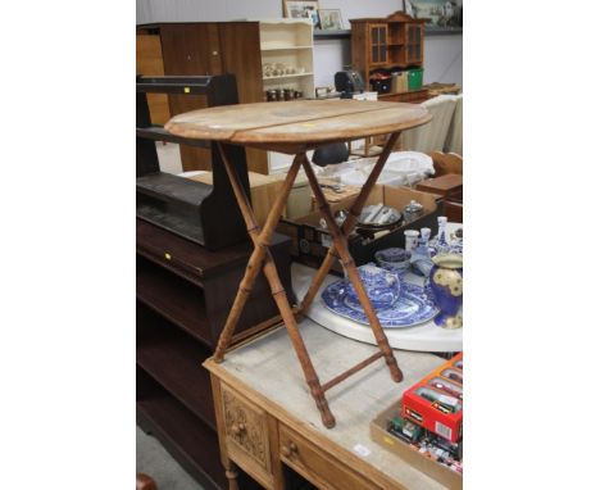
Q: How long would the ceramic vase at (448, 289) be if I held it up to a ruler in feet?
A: 0.7 feet
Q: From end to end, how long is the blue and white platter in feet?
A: 1.1 feet
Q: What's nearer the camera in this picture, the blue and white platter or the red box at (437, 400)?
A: The red box
